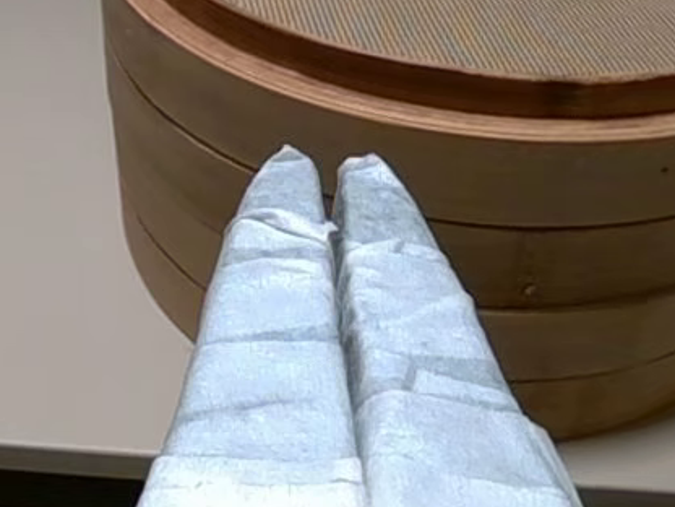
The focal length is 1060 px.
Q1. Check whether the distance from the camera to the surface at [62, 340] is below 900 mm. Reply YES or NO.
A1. YES

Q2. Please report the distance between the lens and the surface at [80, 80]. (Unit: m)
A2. 0.478 m

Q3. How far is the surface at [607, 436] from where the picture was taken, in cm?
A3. 35.2 cm

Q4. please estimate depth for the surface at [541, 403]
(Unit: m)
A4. 0.331 m

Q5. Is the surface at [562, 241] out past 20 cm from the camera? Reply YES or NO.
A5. YES

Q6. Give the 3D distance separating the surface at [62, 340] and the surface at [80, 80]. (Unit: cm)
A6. 16.0 cm

